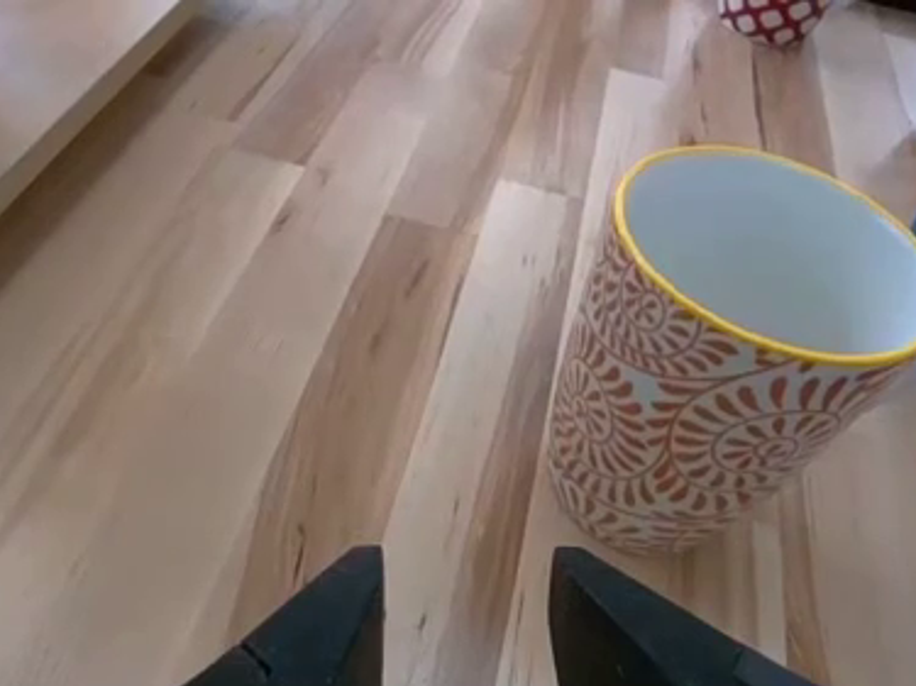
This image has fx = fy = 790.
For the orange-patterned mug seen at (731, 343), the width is 3.3 inches.
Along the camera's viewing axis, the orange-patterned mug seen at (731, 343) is 7.1 inches out.
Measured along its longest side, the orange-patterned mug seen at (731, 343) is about 4.7 inches.
